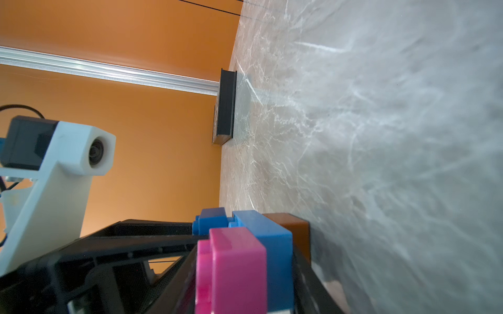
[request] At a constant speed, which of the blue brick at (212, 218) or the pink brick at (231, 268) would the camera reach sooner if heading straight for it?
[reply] the pink brick
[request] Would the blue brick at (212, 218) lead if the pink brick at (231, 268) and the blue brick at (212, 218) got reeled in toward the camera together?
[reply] no
